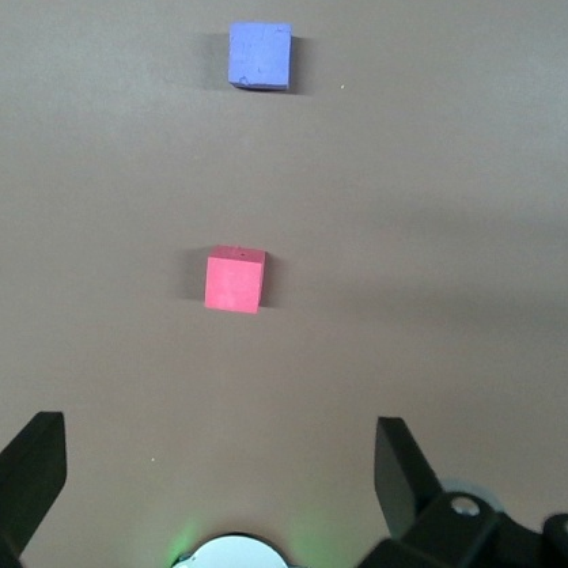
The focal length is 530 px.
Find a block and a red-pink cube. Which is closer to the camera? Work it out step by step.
Block: pixel (260, 45), depth: about 52.6 cm
Red-pink cube: pixel (233, 286), depth: about 58.0 cm
Comparison: 52.6 < 58.0
Closer: block
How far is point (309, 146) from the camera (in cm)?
59.9
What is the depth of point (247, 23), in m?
0.523
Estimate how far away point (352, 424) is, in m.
0.666
